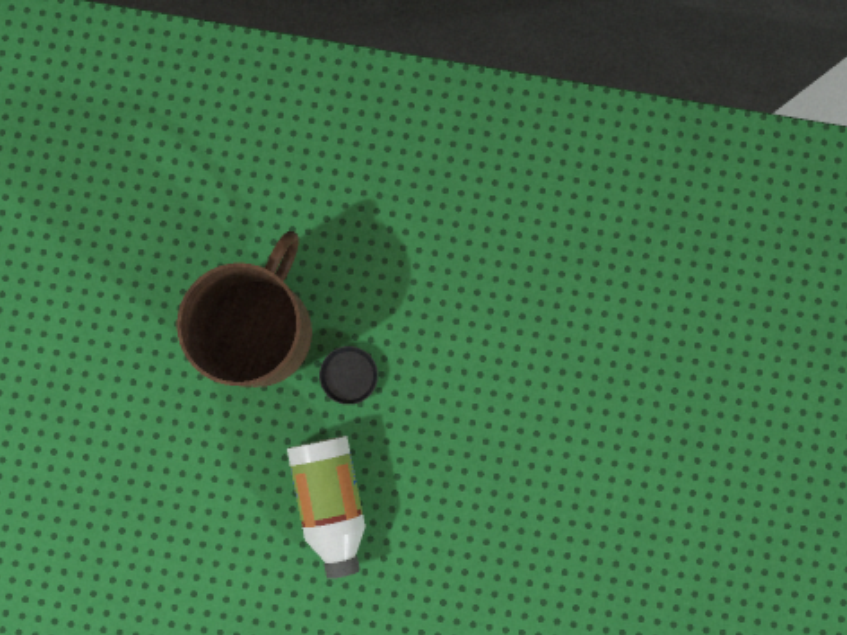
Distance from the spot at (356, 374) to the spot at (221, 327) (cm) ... 13 cm
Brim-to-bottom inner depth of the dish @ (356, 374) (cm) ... 1 cm
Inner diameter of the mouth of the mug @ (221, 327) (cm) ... 9 cm
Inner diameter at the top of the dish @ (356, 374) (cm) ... 5 cm
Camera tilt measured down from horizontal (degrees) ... 85 deg
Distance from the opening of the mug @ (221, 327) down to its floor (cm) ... 10 cm
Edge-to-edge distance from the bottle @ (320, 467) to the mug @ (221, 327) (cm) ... 6 cm
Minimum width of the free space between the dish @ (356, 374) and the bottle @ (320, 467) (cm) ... 3 cm
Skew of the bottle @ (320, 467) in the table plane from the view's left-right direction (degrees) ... 78 deg
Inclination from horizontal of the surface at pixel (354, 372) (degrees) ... 0 deg
